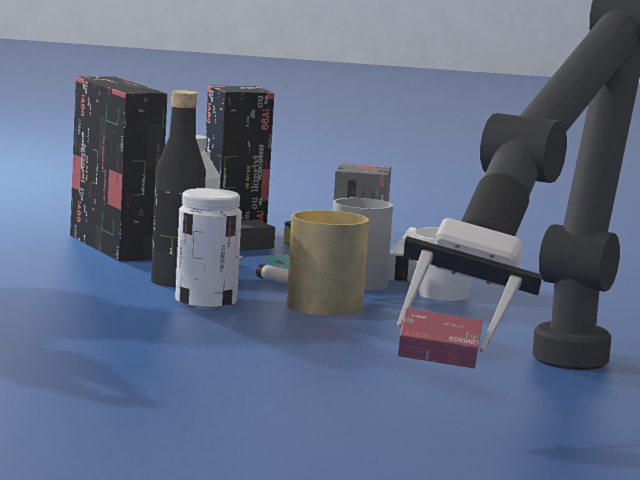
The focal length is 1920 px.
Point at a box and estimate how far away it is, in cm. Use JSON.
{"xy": [116, 165], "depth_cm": 240.6}
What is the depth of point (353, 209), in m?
2.320
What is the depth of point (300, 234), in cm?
219.2
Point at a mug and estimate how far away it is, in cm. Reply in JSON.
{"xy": [327, 262], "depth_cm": 218.4}
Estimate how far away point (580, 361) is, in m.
2.018
